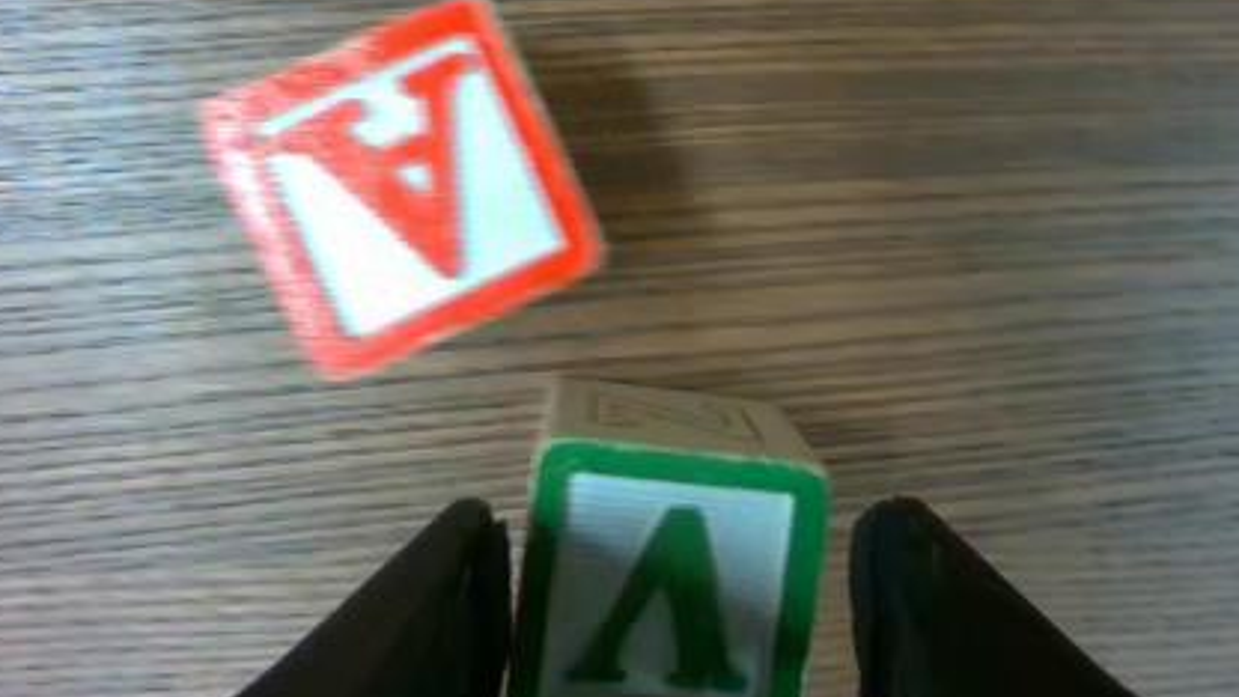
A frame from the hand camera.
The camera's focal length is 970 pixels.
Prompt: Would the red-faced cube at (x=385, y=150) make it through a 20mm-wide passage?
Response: No

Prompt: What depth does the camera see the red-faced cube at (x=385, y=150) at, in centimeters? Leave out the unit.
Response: 9.3

